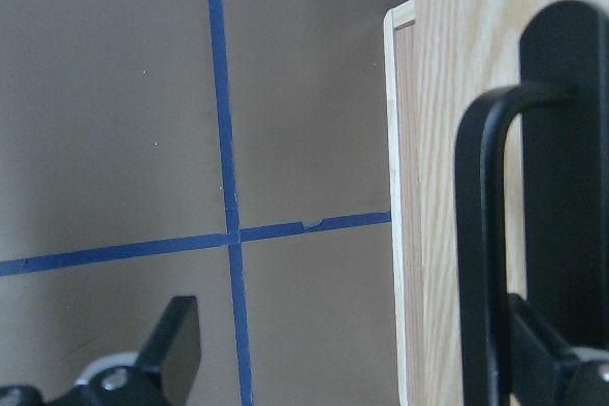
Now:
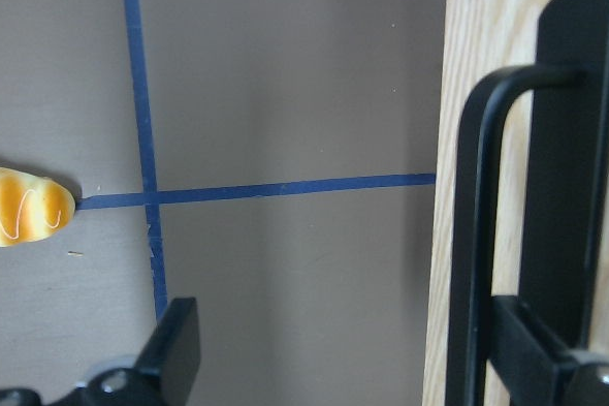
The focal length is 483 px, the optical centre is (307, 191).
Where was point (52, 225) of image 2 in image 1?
out of view
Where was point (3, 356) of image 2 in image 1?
out of view
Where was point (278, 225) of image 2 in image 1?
[27, 307]
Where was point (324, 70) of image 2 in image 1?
[66, 123]
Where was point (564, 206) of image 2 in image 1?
moved
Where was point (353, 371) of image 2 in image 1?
out of view
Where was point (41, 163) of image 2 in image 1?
out of view
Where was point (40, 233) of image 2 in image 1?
out of view
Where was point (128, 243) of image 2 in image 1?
out of view
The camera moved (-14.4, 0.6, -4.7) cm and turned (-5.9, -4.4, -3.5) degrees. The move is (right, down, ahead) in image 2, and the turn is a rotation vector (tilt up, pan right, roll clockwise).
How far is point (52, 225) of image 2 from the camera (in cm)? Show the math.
In image 1: out of view, so can't triangulate
Estimated depth ≈ 33.7 cm
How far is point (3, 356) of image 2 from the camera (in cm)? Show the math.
In image 1: out of view, so can't triangulate
Estimated depth ≈ 37.1 cm
